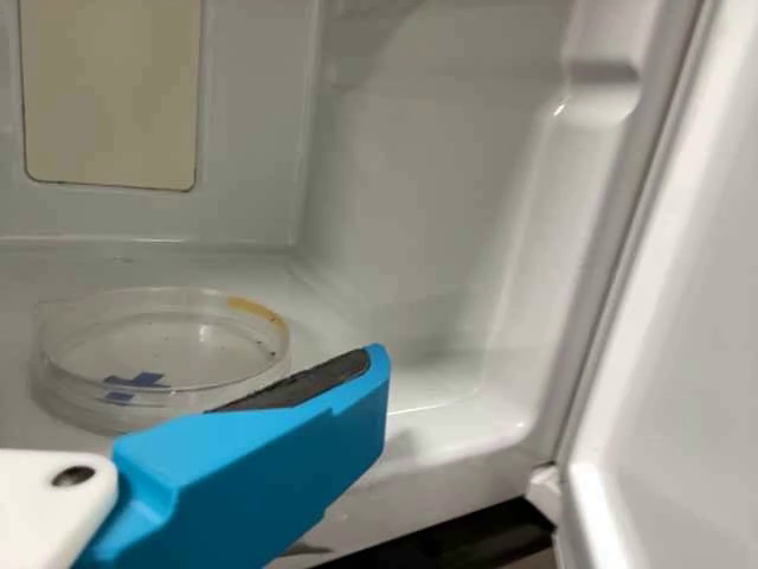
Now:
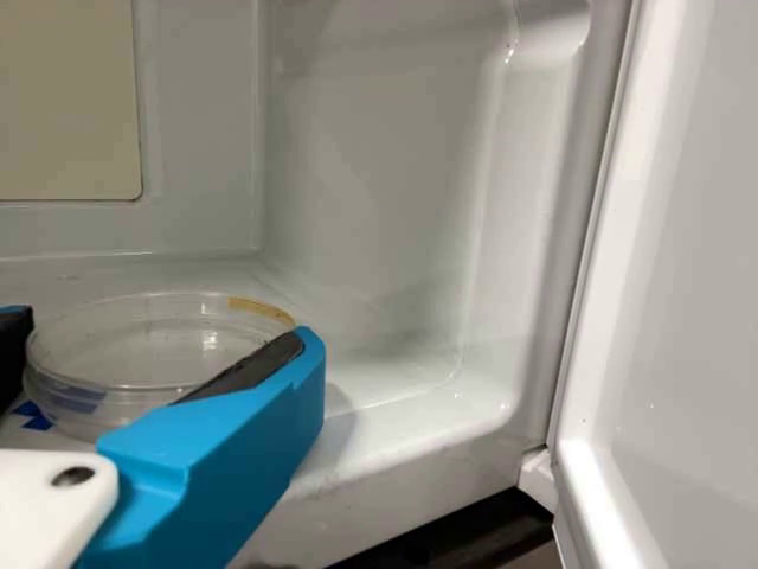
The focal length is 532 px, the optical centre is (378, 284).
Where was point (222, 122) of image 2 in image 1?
[272, 122]
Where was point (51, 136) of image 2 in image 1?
[115, 124]
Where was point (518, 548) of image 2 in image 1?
[520, 552]
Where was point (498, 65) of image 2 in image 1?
[548, 117]
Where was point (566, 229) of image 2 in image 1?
[596, 274]
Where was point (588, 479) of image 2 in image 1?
[594, 501]
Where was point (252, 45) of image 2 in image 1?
[308, 52]
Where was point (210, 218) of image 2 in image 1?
[251, 211]
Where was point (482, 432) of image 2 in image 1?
[500, 446]
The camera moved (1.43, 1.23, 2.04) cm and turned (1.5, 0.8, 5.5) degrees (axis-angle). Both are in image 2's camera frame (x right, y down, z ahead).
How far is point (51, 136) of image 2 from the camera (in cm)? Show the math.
Match in image 1: (115, 124)
Lens distortion: small
With the camera's turn undone = (115, 124) rotated by (-1.5, -0.8, -5.5) degrees = (94, 164)
Disparity in x = 94 - 51 = 43 px
Pixels from centre = 94 - 378 = -284 px
Depth = (focal length * move right - pixels from centre * move ahead) / disparity = (532 * 1.43 - (-284) * 2.04) / 43 = (760.76 - (-579.36)) / 43 = 1340.12 / 43 = 31.2 cm
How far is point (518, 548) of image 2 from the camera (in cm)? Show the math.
Match in image 1: (520, 552)
Lens distortion: small
With the camera's turn undone = (520, 552) rotated by (-1.5, -0.8, -5.5) degrees = (540, 554)
Disparity in x = 540 - 518 = 22 px
Pixels from centre = 540 - 378 = 162 px
Depth = (focal length * move right - pixels from centre * move ahead) / disparity = (532 * 1.43 - 162 * 2.04) / 22 = (760.76 - 330.48) / 22 = 430.28 / 22 = 19.6 cm
